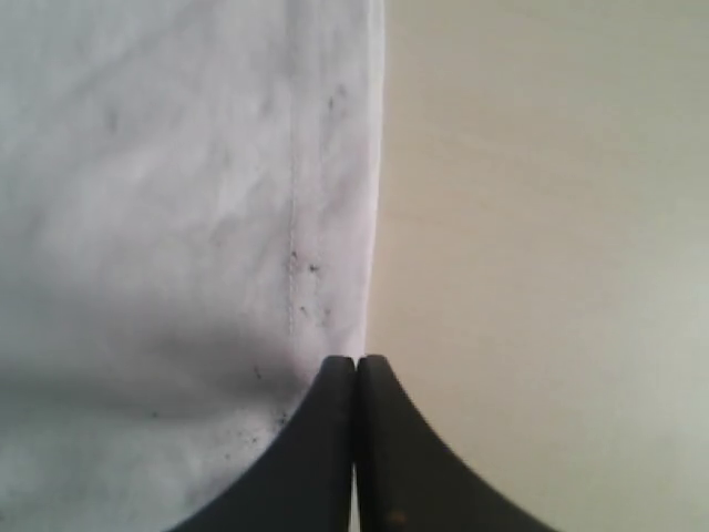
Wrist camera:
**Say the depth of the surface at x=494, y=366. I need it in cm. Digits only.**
14.3

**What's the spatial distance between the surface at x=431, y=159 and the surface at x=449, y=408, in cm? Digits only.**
6.5

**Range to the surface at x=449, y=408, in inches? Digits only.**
5.6

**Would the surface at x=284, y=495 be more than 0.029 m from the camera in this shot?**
yes

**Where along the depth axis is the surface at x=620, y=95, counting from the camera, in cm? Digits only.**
14.1

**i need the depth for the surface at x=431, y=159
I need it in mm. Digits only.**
137

